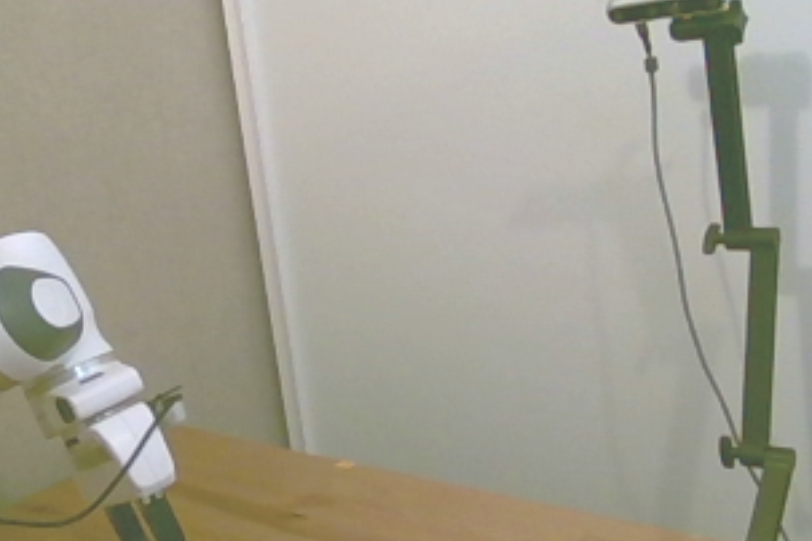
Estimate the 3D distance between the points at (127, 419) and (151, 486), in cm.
5.8
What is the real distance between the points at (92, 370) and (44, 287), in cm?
9.6
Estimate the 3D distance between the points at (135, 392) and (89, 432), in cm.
5.0
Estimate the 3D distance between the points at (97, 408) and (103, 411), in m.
0.006
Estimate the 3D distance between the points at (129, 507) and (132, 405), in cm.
15.2
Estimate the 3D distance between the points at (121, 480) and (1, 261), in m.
0.209
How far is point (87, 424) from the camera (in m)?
0.877
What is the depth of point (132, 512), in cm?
98.6
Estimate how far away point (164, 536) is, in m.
0.896
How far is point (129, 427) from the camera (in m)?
0.865
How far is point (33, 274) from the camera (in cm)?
84.8
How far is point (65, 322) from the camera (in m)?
0.859
